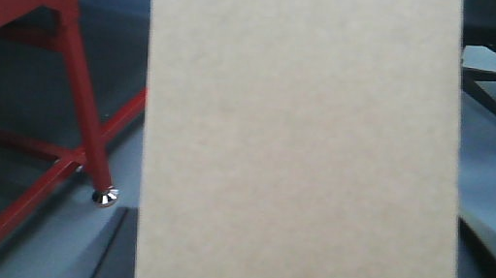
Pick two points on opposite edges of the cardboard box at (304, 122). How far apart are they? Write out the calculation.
Actual size ~ 4.9 cm
Opposite edges: (145, 118), (460, 126)
Size in the image = sqrt((460 - 145)**2 + (126 - 118)**2) = 315 px
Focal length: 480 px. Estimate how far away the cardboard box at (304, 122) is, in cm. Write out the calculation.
Depth = focal length * actual size / size in the image = 480 * 4.9 / 315 = 7.5 cm
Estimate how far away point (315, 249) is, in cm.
7.3
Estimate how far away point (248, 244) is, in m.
0.073
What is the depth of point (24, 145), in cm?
139.1
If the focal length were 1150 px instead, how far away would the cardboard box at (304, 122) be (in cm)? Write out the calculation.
Depth = focal length * actual size / size in the image = 1150 * 4.9 / 315 = 17.9 cm
